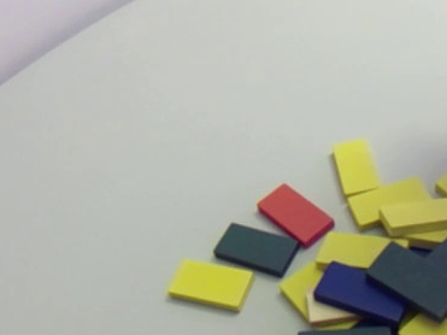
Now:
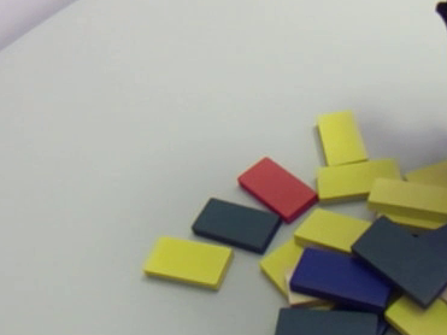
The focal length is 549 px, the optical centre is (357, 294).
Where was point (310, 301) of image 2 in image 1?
[330, 319]
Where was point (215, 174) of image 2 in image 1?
[234, 199]
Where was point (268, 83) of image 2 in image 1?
[284, 111]
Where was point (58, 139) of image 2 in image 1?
[81, 162]
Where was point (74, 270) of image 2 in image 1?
[99, 290]
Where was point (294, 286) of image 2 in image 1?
[317, 299]
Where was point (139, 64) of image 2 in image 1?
[159, 90]
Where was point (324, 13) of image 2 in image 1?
[338, 42]
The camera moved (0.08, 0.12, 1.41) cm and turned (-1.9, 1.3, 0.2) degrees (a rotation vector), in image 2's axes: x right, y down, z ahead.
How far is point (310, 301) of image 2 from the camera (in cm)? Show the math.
Same point in image 1: (330, 319)
Lens distortion: small
Without the rotation = (330, 319) rotated by (1.9, -1.3, -0.2) degrees = (318, 301)
Parallax in x = 318 - 310 = 8 px, too small to triangulate
Depth by eye ≈ 23.4 cm
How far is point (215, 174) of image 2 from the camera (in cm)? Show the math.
Same point in image 1: (234, 199)
Lens distortion: too large to triangulate
Depth by eye ≈ 29.0 cm
